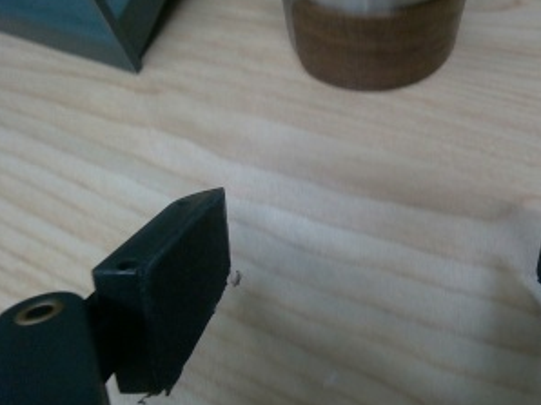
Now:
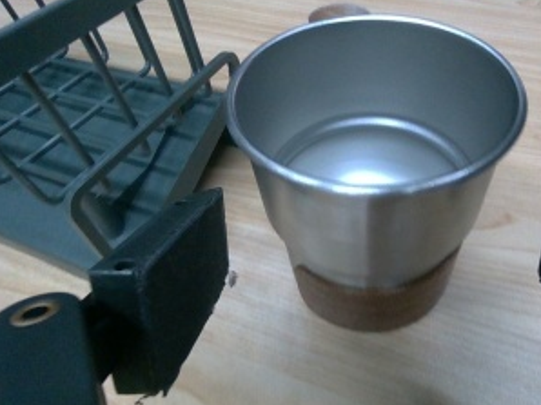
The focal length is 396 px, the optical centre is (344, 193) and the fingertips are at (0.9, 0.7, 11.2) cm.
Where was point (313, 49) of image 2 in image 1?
out of view
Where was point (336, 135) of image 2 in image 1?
out of view
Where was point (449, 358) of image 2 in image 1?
[450, 111]
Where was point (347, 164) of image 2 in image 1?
out of view
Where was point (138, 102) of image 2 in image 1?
out of view
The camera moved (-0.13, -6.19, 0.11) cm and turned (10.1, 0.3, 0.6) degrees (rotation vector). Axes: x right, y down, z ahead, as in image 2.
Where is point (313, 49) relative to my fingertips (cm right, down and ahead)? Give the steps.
In image 1: out of view, so can't triangulate
Estimated depth: about 13.1 cm
Right of the camera = (x - centre x) * depth / focal length = (313 - 344) * 13.1 / 396 = -1.0 cm
Down from the camera = (y - centre y) * depth / focal length = (49 - 193) * 13.1 / 396 = -4.8 cm
Offset = (right, down, depth) - fingertips = (-1.0, -4.8, 13.1) - (0.9, 0.7, 11.2) = (-1.9, -5.5, 1.9) cm
Is that point where the fingertips would close? no
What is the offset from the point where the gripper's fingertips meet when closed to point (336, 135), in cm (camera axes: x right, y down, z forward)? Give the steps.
In image 1: out of view, so can't triangulate
Estimated depth: about 14.9 cm
Right of the camera = (x - centre x) * depth / focal length = (336 - 344) * 14.9 / 396 = -0.3 cm
Down from the camera = (y - centre y) * depth / focal length = (135 - 193) * 14.9 / 396 = -2.2 cm
Offset = (right, down, depth) - fingertips = (-0.3, -2.2, 14.9) - (0.9, 0.7, 11.2) = (-1.2, -2.9, 3.7) cm
Is that point where the fingertips would close? no
